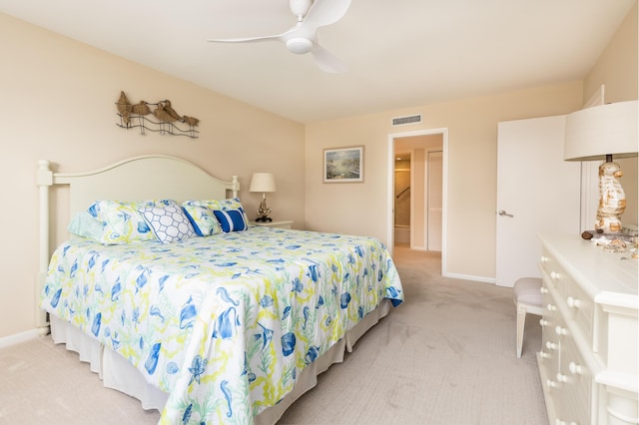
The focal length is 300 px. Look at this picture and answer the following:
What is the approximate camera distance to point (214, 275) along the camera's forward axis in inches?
54.2

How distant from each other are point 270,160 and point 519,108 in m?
3.31

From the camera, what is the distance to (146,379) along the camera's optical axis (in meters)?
1.33

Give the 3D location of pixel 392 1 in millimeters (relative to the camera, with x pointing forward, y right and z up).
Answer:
(1968, 481, 1384)

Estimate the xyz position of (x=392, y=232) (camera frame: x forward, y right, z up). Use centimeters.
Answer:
(466, 114, -32)

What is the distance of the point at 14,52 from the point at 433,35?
10.3 feet

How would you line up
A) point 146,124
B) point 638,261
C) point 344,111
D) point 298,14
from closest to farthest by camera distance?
point 638,261 → point 298,14 → point 146,124 → point 344,111

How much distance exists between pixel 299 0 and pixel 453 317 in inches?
108

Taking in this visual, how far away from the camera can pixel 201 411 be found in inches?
43.6

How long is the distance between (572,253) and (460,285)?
269cm

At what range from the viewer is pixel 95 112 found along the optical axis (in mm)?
2625

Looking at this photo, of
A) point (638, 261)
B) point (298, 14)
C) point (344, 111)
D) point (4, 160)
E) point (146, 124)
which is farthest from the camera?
point (344, 111)

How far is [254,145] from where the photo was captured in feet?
13.8

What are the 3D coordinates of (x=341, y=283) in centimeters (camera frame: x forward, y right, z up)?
(193, 14, -46)

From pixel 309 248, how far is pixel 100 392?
1.43 m

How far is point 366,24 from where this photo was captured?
2.24 m

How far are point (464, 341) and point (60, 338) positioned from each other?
9.84ft

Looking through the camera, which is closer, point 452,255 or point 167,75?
point 167,75

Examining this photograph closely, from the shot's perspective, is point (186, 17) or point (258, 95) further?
point (258, 95)

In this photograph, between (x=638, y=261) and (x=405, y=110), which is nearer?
(x=638, y=261)

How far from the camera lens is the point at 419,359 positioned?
2021 mm

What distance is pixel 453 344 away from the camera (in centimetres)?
223

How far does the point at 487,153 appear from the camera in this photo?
381 cm
